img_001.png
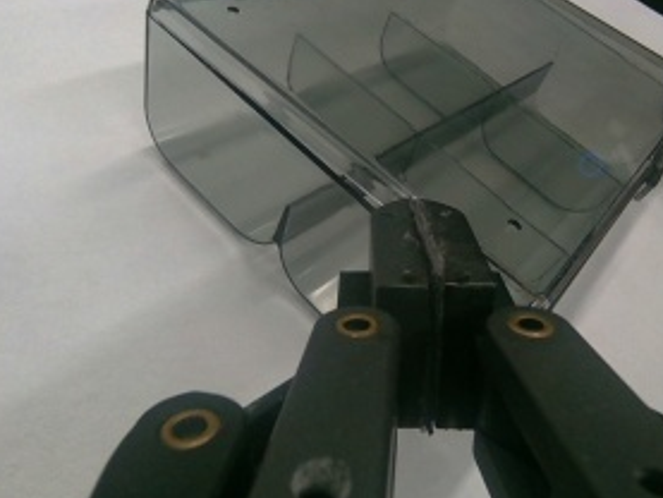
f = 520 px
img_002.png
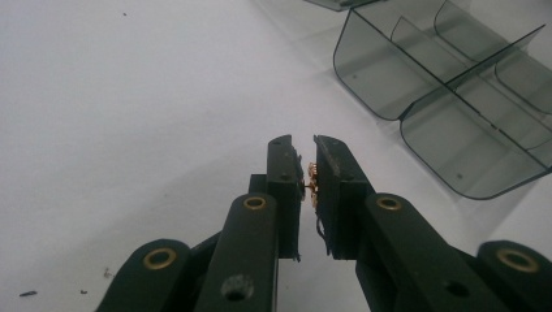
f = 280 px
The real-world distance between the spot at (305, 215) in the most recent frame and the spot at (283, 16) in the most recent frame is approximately 0.165 m.
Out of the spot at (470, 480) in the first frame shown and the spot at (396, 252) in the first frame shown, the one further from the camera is the spot at (470, 480) in the first frame shown.
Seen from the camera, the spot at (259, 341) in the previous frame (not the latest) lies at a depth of 0.137 m.
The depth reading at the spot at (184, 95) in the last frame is 0.163 m.
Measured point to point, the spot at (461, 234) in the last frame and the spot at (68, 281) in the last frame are 0.179 m apart.
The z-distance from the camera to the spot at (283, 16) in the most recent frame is 0.220 m.
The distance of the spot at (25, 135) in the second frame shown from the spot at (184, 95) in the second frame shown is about 0.077 m.
